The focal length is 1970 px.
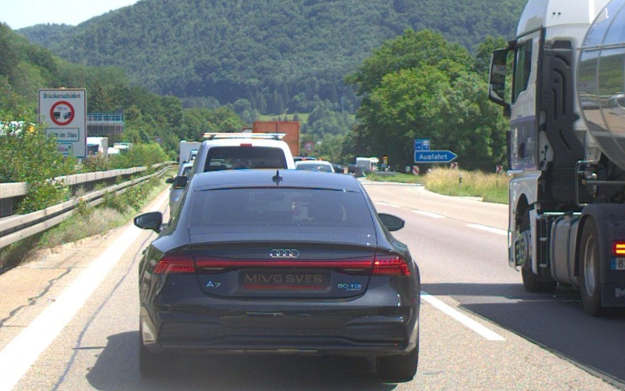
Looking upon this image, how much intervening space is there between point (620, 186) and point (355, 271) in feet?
25.9

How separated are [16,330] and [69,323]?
889mm

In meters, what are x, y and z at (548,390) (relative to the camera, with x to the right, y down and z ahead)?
(1.56, 1.27, 13.09)

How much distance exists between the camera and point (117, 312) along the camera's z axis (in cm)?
1911

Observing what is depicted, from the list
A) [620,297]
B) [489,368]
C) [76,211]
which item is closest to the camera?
[489,368]

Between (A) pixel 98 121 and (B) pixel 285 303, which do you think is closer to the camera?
(B) pixel 285 303

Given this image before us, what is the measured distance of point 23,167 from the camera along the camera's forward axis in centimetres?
2805

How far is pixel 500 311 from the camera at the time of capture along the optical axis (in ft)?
65.3

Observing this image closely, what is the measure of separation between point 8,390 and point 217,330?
5.17 feet

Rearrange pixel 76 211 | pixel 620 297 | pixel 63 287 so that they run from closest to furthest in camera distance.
pixel 620 297
pixel 63 287
pixel 76 211

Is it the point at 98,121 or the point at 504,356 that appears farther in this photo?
the point at 98,121

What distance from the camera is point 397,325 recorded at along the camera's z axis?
1223 cm

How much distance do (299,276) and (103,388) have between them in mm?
1588

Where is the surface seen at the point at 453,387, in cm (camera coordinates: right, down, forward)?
(92, 126, 1304)

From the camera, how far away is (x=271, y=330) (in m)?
12.0

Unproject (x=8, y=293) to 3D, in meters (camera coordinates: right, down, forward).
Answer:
(-3.30, 1.05, 21.31)

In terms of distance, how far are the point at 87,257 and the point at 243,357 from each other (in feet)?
57.5

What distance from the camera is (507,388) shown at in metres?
13.0

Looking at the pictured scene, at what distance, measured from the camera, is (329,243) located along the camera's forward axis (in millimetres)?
12193

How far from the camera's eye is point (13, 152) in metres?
28.0

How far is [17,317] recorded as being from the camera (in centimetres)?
1817

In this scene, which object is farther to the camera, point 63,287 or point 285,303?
point 63,287

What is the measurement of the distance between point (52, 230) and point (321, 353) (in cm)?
1559
